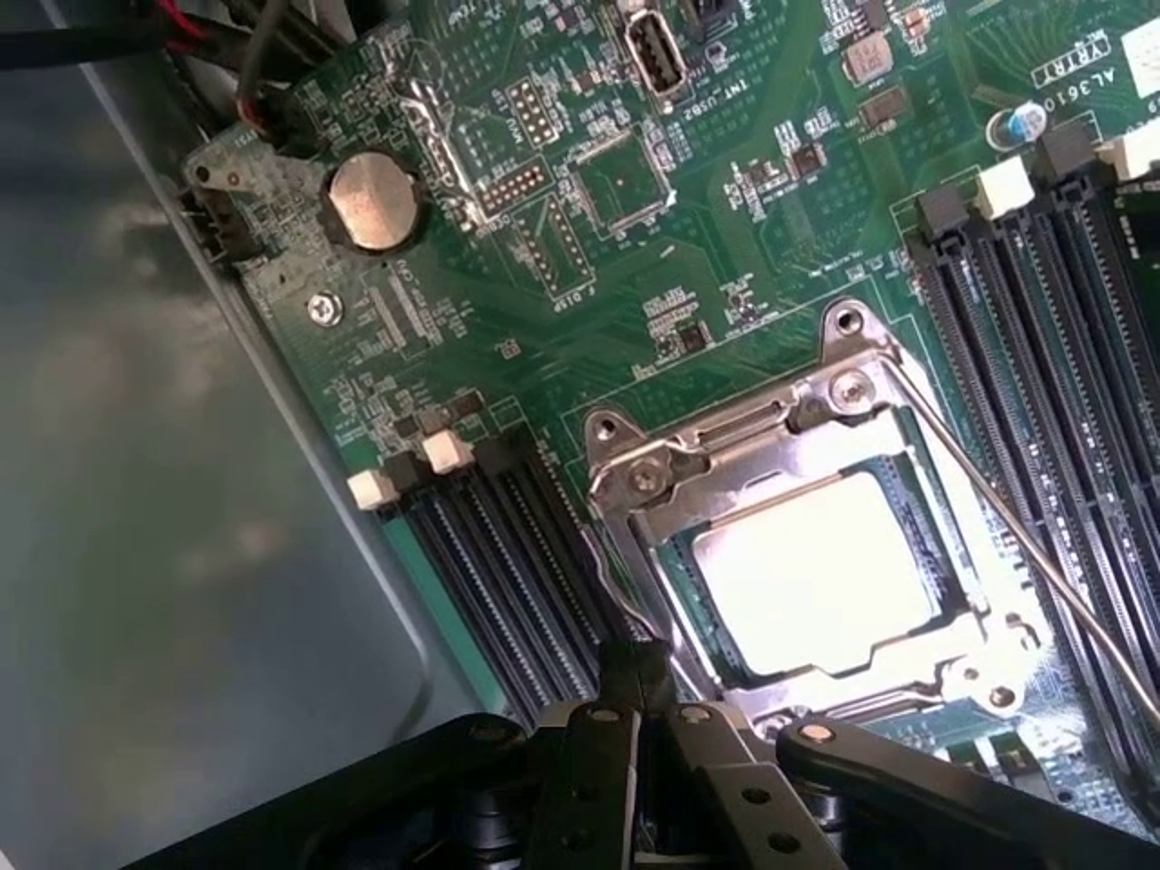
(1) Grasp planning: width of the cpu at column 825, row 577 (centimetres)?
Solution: My estimate is 4.3 cm.
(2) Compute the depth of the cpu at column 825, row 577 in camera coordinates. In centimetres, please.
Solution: 15.4 cm.
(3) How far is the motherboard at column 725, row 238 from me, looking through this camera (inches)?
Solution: Approximately 5.7 in.
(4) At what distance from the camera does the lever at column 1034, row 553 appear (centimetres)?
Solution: Approximately 13.0 cm.
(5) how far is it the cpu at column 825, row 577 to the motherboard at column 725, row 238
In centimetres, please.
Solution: Somewhere around 7.5 cm.
